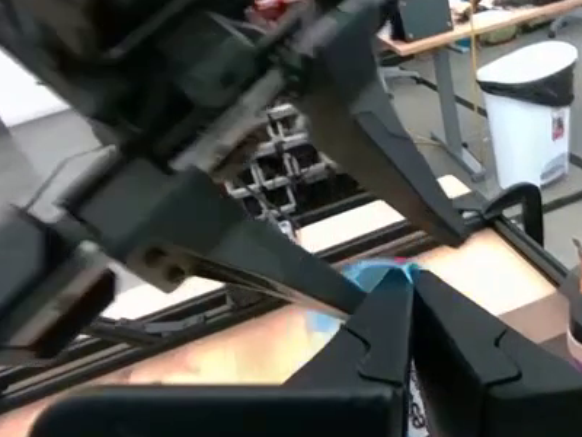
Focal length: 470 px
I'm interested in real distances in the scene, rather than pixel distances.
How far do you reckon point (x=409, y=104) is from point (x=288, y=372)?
Straight line: 325.0 centimeters.
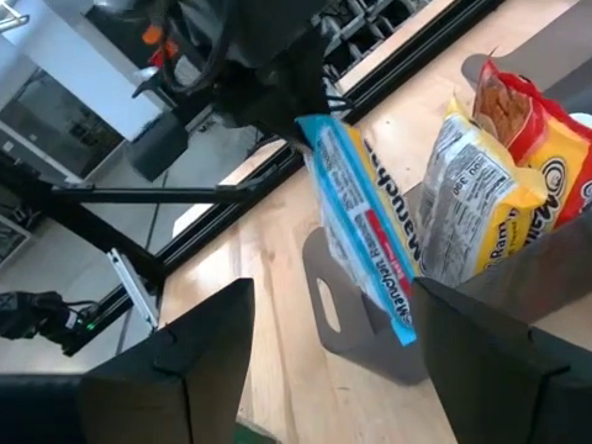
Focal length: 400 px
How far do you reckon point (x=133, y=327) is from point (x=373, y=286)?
Straight line: 56.7 centimeters.
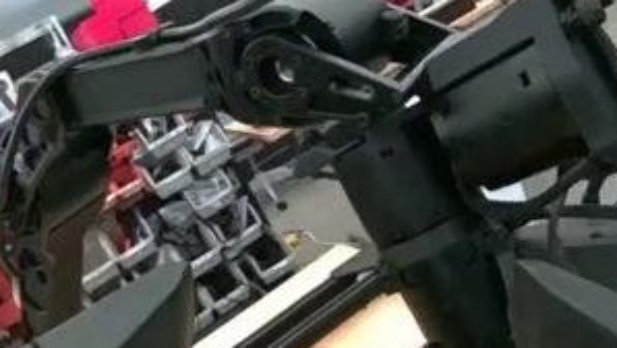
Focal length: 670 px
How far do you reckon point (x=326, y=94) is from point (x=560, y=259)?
Straight line: 11.9 centimeters.
